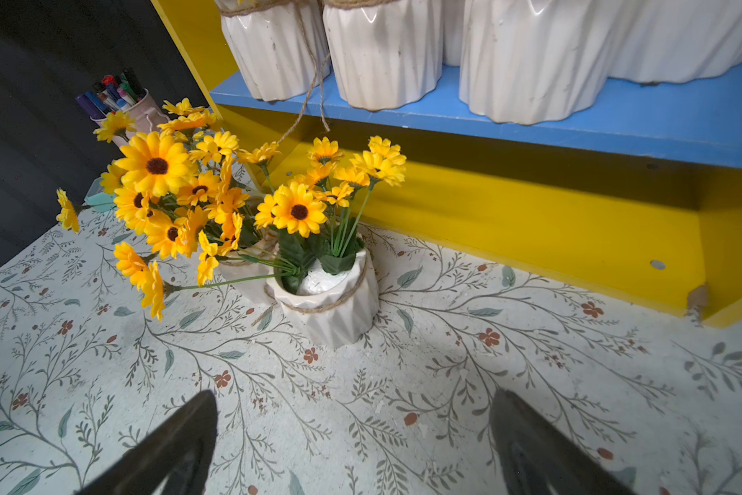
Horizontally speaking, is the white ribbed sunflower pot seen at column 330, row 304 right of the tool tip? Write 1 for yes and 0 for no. 0
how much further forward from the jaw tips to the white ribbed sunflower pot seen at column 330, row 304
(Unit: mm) 114 mm
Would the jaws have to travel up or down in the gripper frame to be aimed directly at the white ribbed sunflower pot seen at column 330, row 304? down
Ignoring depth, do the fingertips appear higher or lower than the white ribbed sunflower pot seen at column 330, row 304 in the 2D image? lower
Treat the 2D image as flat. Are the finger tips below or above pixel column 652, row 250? below
